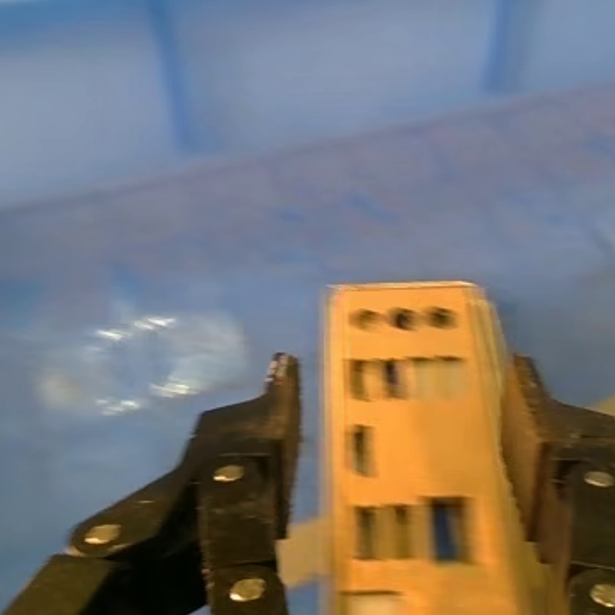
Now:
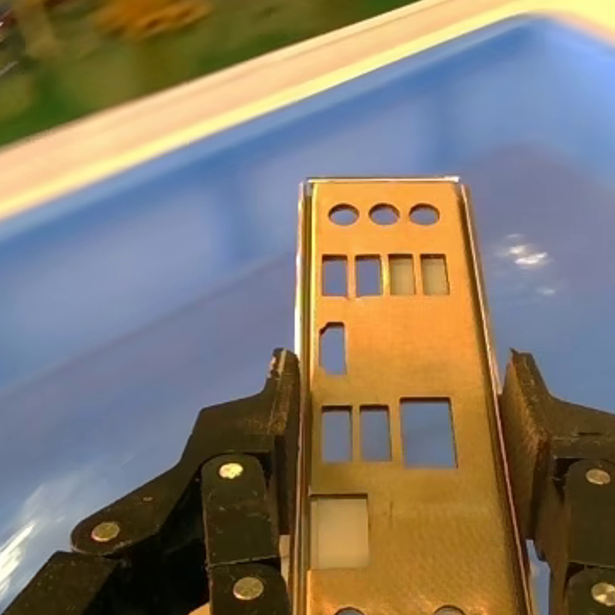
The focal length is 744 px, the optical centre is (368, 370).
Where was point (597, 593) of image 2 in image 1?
on the gripper
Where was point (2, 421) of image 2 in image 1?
[223, 183]
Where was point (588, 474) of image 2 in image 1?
on the gripper
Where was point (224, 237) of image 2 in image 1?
[511, 36]
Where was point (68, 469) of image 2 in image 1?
[291, 250]
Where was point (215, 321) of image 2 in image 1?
[477, 133]
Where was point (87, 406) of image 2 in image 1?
[320, 189]
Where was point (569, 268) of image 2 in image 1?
out of view
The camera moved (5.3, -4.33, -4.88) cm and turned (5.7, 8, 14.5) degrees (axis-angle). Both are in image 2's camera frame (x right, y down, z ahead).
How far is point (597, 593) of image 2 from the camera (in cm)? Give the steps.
Match in image 1: it moves with the camera, so can't triangulate
Depth by eye: about 9.3 cm
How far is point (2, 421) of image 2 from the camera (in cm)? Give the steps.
Match in image 1: (223, 183)
Lens distortion: small
Without the rotation = (223, 183) rotated by (-5.7, -8, -14.5) degrees = (81, 309)
Parallax in y = 309 - 421 = -112 px
Pixels from centre = 309 - 370 = -61 px
Depth = (focal length * move down - pixels from centre * move ahead) / parallax = (744 * (-4.33) - (-61) * (-4.88)) / (-112) = (-3221.52 - 297.68) / (-112) = -3519.2 / (-112) = 31.4 cm
